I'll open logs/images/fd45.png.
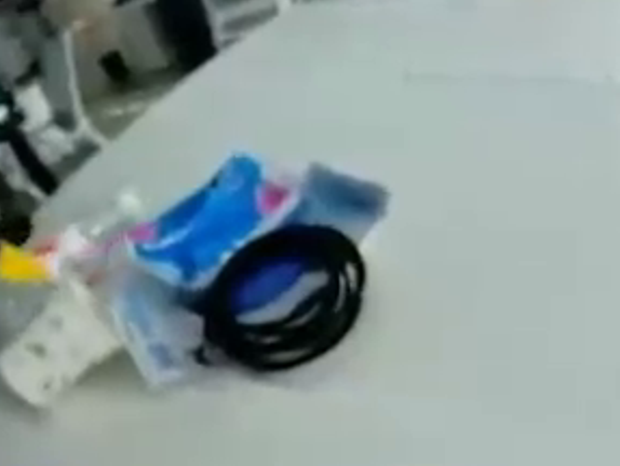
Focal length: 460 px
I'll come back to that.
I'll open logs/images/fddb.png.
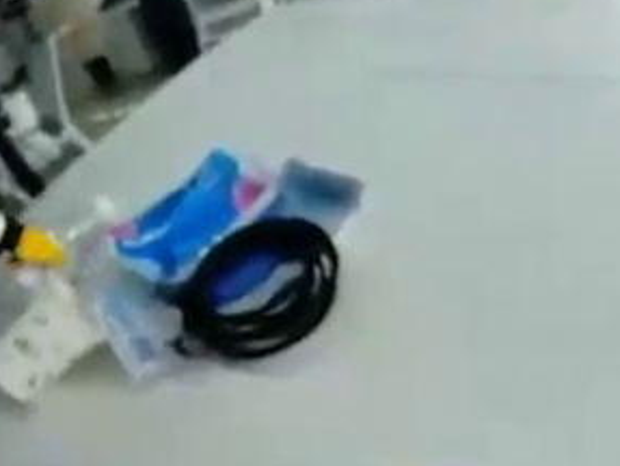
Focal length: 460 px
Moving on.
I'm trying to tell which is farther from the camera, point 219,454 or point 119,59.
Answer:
point 119,59
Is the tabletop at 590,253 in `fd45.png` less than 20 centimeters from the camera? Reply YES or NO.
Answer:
NO
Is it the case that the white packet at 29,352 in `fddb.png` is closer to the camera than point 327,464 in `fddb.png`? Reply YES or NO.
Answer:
NO
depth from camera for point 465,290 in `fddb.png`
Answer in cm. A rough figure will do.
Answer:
27
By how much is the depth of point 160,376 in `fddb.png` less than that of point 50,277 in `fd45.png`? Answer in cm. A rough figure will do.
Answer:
5
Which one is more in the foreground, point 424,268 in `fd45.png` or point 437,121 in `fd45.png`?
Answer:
point 424,268 in `fd45.png`
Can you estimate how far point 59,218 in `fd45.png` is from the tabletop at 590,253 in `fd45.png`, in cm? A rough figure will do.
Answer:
56
